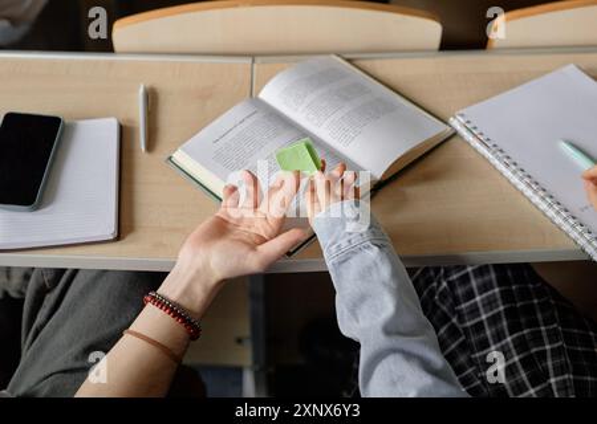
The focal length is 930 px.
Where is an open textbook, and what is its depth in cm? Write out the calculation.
Location: (317, 117)
Opposite edges: (169, 159), (442, 122)
Size in the image = sqrt((442 - 169)**2 + (159 - 122)**2) = 275 px
True size ~ 37.1 cm
Distance from the camera = focal length * true size / size in the image = 930 * 37.1 / 275 = 125.5 cm
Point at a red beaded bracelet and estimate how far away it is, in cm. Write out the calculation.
Location: (175, 313)
Opposite edges: (149, 293), (200, 333)
Size in the image = sqrt((200 - 149)**2 + (333 - 293)**2) = 65 px
True size ~ 8.1 cm
Distance from the camera = focal length * true size / size in the image = 930 * 8.1 / 65 = 115.9 cm
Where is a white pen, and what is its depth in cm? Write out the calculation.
Location: (143, 117)
Opposite edges: (142, 84), (143, 151)
Size in the image = sqrt((143 - 142)**2 + (151 - 84)**2) = 67 px
True size ~ 9.4 cm
Distance from the camera = focal length * true size / size in the image = 930 * 9.4 / 67 = 130.5 cm
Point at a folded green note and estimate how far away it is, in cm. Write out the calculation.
Location: (299, 158)
Opposite edges: (276, 157), (319, 158)
Size in the image = sqrt((319 - 276)**2 + (158 - 157)**2) = 43 px
True size ~ 5.3 cm
Distance from the camera = focal length * true size / size in the image = 930 * 5.3 / 43 = 114.6 cm
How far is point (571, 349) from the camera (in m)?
1.27
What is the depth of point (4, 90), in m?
1.31
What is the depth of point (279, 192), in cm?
115.0
